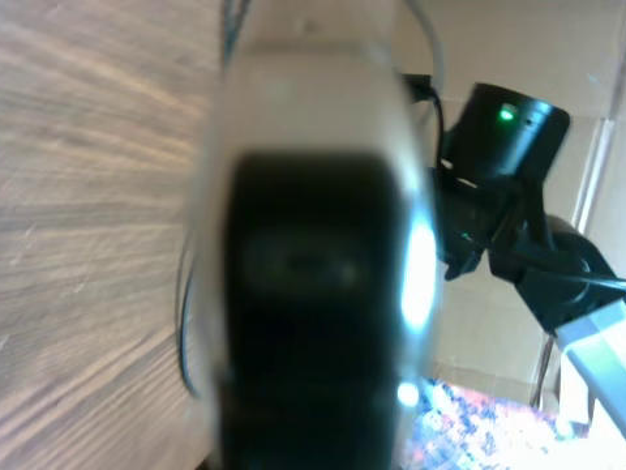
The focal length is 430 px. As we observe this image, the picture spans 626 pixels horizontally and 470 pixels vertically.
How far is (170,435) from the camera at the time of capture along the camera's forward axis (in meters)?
0.061

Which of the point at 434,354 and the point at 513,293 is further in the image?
the point at 434,354

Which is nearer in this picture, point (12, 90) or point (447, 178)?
point (12, 90)

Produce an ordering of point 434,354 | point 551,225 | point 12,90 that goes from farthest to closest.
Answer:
point 434,354 → point 551,225 → point 12,90

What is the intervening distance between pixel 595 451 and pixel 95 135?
1095mm

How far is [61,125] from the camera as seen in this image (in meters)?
0.192

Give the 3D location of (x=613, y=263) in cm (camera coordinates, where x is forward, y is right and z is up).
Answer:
(83.8, 59.6, -5.6)

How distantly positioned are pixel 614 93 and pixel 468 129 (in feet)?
2.369

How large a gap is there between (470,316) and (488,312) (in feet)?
0.126

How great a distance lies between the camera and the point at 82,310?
226mm

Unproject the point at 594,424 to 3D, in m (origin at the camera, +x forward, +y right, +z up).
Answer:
(0.881, 0.587, -0.396)

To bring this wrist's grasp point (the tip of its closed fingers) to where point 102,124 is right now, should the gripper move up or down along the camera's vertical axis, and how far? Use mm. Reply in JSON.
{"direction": "up", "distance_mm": 90}

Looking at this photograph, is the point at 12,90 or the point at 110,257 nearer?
the point at 12,90

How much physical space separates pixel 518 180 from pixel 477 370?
30.02 inches

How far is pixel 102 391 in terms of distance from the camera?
0.254 metres

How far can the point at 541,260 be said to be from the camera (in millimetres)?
281

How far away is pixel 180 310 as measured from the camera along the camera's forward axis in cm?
32.1

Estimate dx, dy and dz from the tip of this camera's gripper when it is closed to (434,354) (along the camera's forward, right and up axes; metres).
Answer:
(0.858, 0.276, -0.235)

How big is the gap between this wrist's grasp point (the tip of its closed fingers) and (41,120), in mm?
168

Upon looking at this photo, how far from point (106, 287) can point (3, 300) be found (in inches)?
2.41

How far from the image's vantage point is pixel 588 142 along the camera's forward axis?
0.828 meters

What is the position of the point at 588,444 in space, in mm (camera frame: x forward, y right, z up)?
(888, 581, -441)

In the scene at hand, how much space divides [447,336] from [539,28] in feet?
2.154

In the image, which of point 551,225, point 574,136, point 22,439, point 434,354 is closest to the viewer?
point 22,439

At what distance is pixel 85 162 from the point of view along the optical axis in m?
0.209

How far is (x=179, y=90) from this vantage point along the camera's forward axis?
0.268 m

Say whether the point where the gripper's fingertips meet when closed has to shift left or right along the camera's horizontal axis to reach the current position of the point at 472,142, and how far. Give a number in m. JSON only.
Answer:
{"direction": "right", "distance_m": 0.112}
